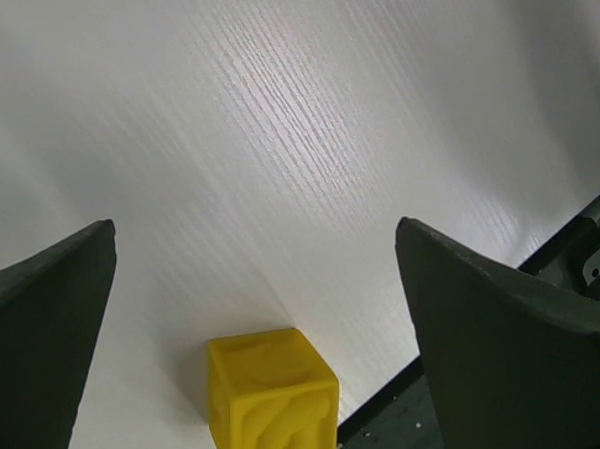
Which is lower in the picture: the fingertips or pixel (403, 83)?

The fingertips

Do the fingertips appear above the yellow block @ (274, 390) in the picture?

Yep

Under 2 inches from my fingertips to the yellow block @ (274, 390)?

Nope

